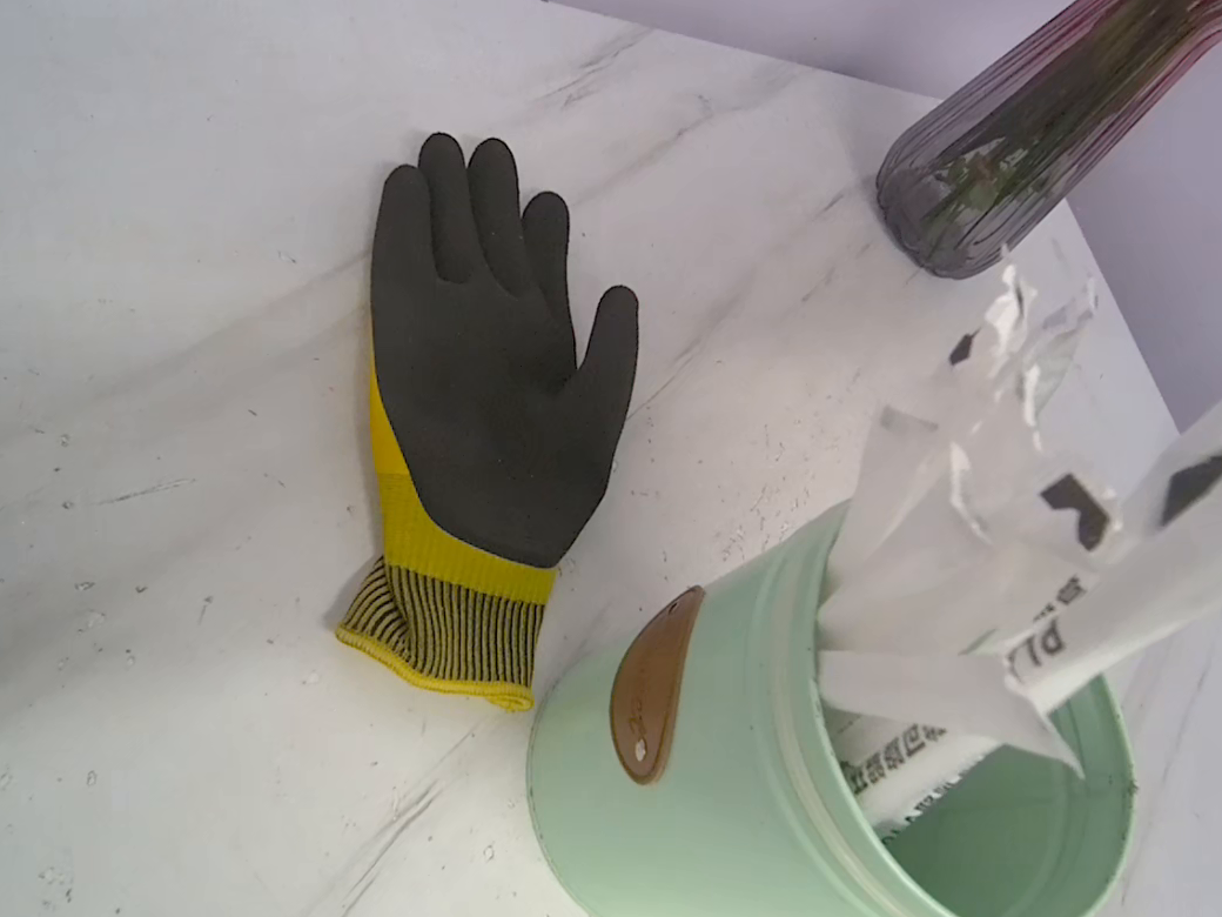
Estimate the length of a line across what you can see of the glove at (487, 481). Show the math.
Physical size ≈ 22.6 cm
Edges: (468, 693), (516, 171)
Apparent size = √((516 - 468)² + (693 - 171)²) = 524 px
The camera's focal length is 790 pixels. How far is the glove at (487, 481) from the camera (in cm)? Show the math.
Distance from the camera = focal length · physical size / apparent size = 790 · 22.6 / 524 = 34.1 cm
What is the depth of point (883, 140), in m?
0.578
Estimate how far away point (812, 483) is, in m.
0.419
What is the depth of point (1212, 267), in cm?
64.4
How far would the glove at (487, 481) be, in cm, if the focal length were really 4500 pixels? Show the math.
Distance from the camera = focal length · physical size / apparent size = 4500 · 22.6 / 524 = 194.1 cm
